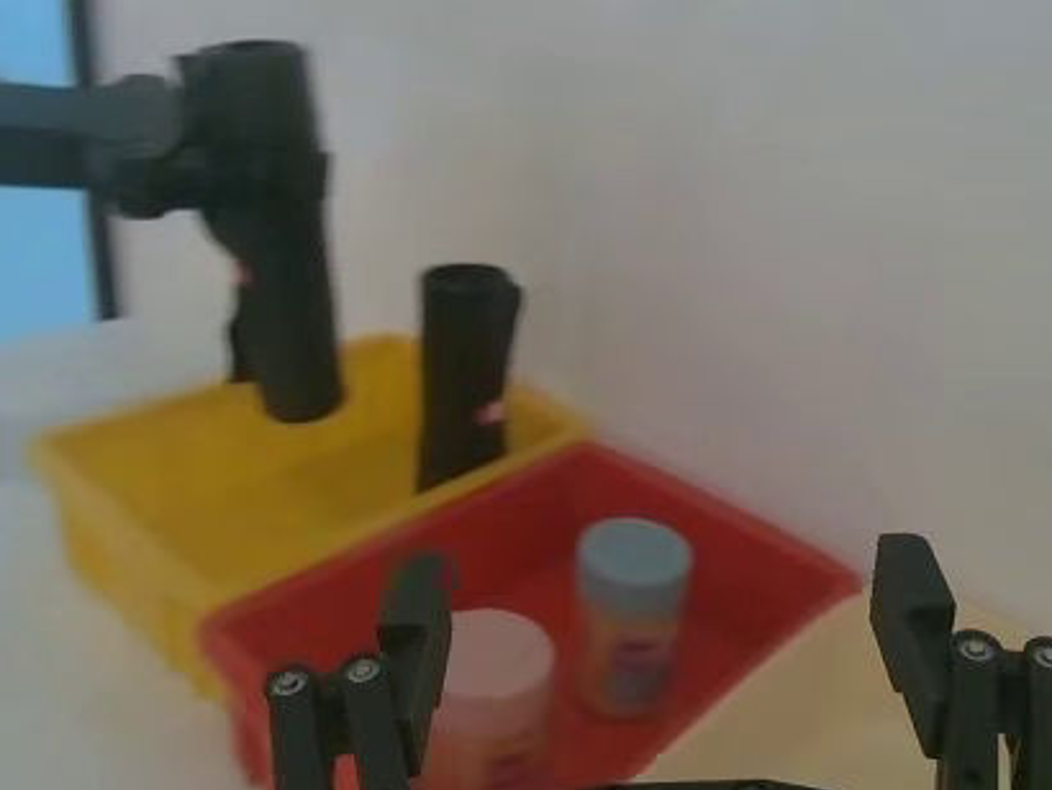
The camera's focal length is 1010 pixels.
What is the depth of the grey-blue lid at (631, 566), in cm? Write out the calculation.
True span ≈ 4.9 cm
Endpoints: (578, 566), (691, 566)
Span in pixels = 691 − 578 = 113 px
Distance = focal length × true span ÷ span in pixels = 1010 × 4.9 ÷ 113 = 43.8 cm
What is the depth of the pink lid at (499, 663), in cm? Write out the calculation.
True span ≈ 4.7 cm
Endpoints: (488, 735), (508, 614)
Span in pixels = √((508 − 488)² + (735 − 614)²) = 123 px
Distance = focal length × true span ÷ span in pixels = 1010 × 4.7 ÷ 123 = 38.6 cm
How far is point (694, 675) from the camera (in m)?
0.490
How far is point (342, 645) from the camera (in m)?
0.451
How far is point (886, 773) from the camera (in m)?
0.447
